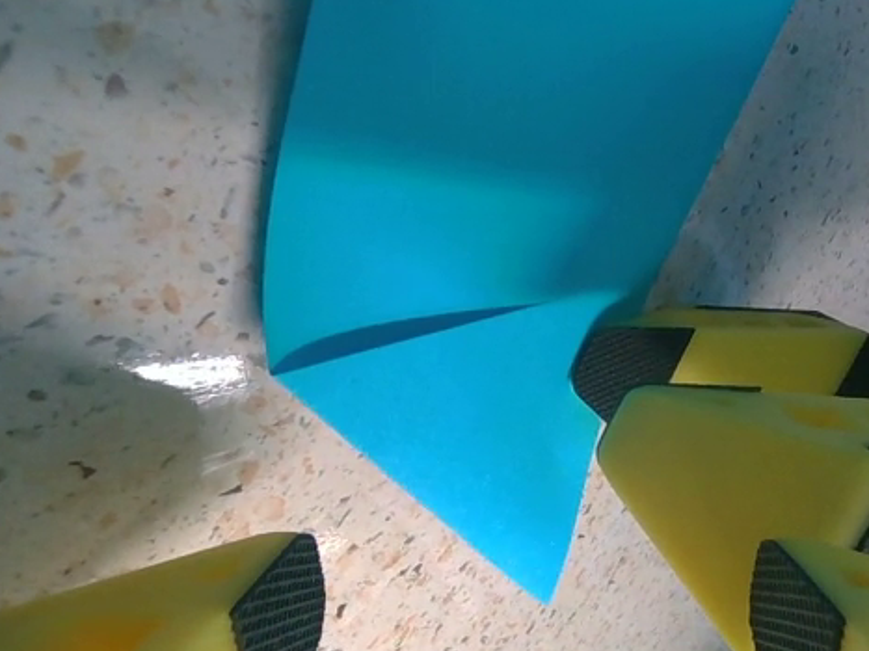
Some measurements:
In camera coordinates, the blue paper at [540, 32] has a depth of ten centimetres.
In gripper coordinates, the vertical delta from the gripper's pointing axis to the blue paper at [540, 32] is six centimetres up.
